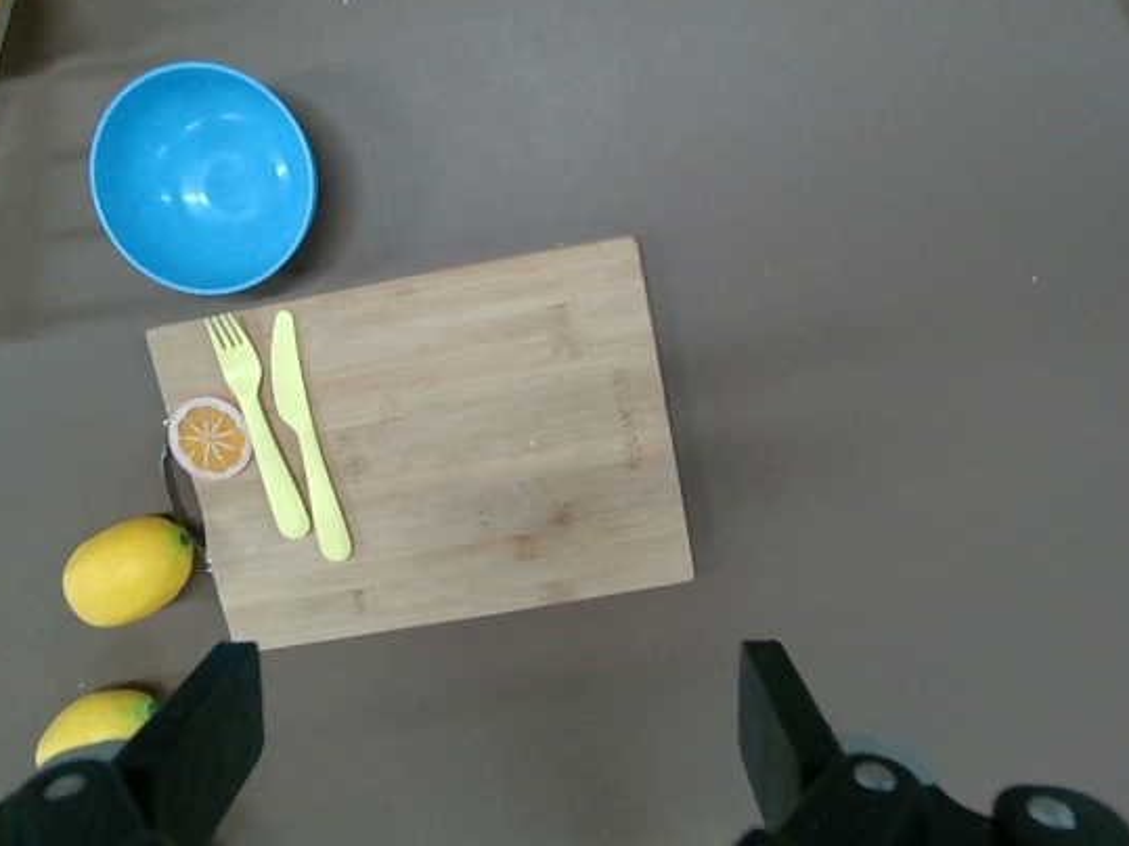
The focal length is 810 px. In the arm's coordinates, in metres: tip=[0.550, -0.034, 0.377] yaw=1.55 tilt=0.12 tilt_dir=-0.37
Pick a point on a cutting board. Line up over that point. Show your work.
Cutting board: at (463, 449)
Where the gripper would land: (561, 333)
Gap right in the picture ≈ -0.065 m
Gap up in the picture ≈ -0.076 m
Picture right, in the arm's axes = (cos(yaw), sin(yaw)) = (cos(1.55), sin(1.55)) = (0.021, 1.000)
Picture up, in the arm's axes = (-sin(yaw), cos(yaw)) = (-1.000, 0.021)
Move = gap right × picture right + gap up × picture up = -0.065 × (0.021, 1.000) + (-0.076) × (-1.000, 0.021) = (0.075, -0.067) m
New position = tip + move = (0.550, -0.034) + (0.075, -0.067) = (0.625, -0.101) m
Length of the move = √(0.075² + (-0.067)²) = 0.101 m
Lined up before moving (within 0.02 m)? 0.101 ≥ 0.02, so no
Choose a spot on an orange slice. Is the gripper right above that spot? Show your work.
Orange slice: at (208, 438)
Where the gripper would land: (561, 333)
Gap right in the picture ≈ -0.237 m
Gap up in the picture ≈ -0.067 m
Picture right, in the arm's axes = (cos(yaw), sin(yaw)) = (cos(1.55), sin(1.55)) = (0.021, 1.000)
Picture up, in the arm's axes = (-sin(yaw), cos(yaw)) = (-1.000, 0.021)
Move = gap right × picture right + gap up × picture up = -0.237 × (0.021, 1.000) + (-0.067) × (-1.000, 0.021) = (0.062, -0.238) m
New position = tip + move = (0.550, -0.034) + (0.062, -0.238) = (0.612, -0.272) m
Length of the move = √(0.062² + (-0.238)²) = 0.246 m
Lined up (within 0.02 m)? 0.246 ≥ 0.02, so no
